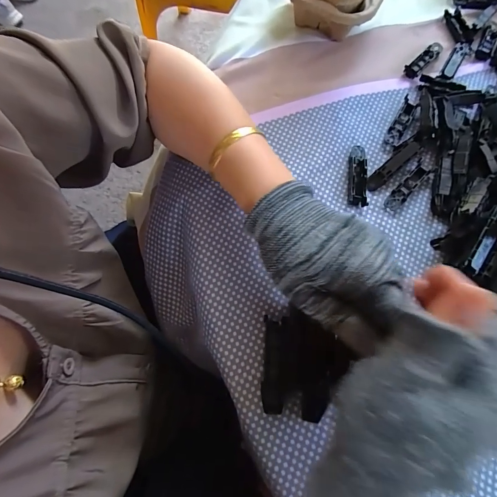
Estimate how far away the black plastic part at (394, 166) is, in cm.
31.2
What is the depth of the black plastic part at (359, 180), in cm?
31.3
